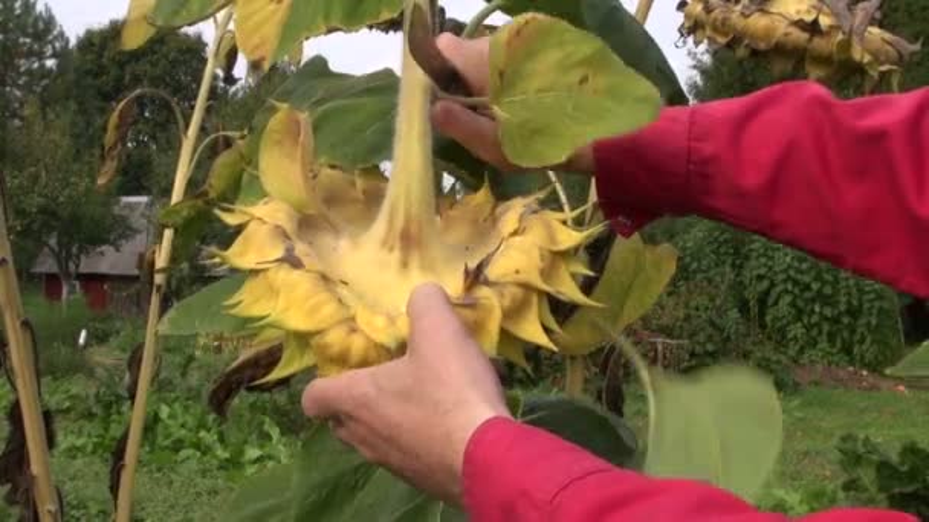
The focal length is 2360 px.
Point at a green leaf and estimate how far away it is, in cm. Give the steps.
Pixel: (561, 90)
Edges: (491, 70), (656, 118)
Size in the image = √((656 − 491)² + (118 − 70)²) = 172 px
Real size ≈ 10.0 cm
Distance from the camera = focal length × real size ÷ size in the image = 2360 × 10.0 ÷ 172 = 137.2 cm
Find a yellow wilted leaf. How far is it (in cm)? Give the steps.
Pixel: (619, 295)
Edges: (567, 353), (665, 244)
Size in the image = √((665 − 567)² + (353 − 244)²) = 147 px
Real size ≈ 10.2 cm
Distance from the camera = focal length × real size ÷ size in the image = 2360 × 10.2 ÷ 147 = 163.8 cm
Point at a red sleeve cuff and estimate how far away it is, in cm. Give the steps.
Pixel: (645, 171)
Edges: (613, 225), (686, 107)
Size in the image = √((686 − 613)² + (225 − 107)²) = 139 px
Real size ≈ 9.9 cm
Distance from the camera = focal length × real size ÷ size in the image = 2360 × 9.9 ÷ 139 = 168.1 cm
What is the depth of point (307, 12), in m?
1.407
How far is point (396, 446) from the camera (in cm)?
146.4
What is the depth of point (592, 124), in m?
1.361
